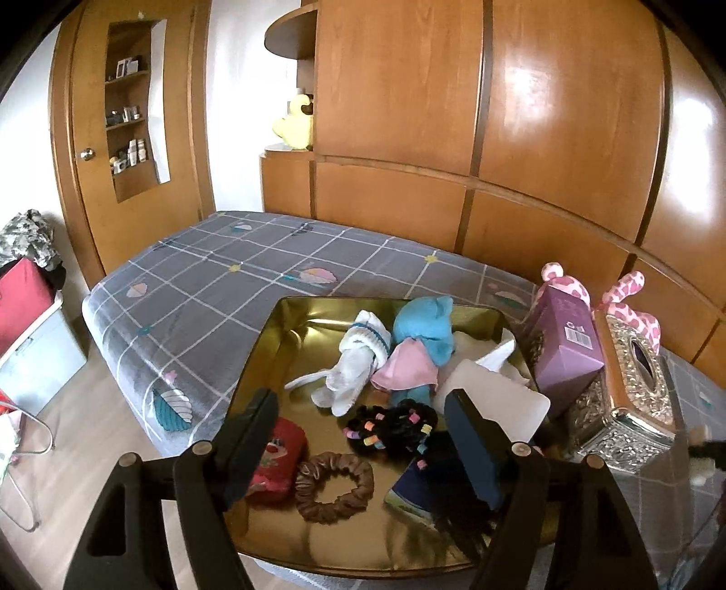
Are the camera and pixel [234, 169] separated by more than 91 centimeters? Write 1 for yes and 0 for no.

1

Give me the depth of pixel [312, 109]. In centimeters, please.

around 56.8 centimeters

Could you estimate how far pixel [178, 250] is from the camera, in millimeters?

around 555 millimeters

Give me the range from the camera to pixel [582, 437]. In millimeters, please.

around 182 millimeters

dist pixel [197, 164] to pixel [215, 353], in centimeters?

around 174.4 centimeters

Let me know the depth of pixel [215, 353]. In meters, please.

around 0.321 meters

